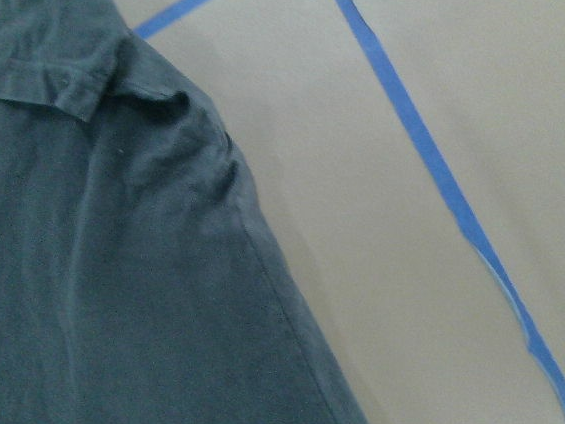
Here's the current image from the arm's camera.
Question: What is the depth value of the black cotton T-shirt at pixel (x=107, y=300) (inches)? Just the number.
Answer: 10.0

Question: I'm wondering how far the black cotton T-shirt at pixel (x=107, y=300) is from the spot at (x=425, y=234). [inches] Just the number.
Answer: 6.9

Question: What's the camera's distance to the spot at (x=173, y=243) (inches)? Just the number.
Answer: 9.9

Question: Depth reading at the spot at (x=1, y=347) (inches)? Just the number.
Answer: 10.7

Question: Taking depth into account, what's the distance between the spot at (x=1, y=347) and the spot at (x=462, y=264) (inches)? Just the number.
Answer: 10.5

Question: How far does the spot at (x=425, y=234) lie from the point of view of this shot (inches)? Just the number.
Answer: 9.4

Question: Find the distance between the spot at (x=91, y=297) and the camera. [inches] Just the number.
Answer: 10.1

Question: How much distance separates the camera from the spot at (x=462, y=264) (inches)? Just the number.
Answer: 9.3

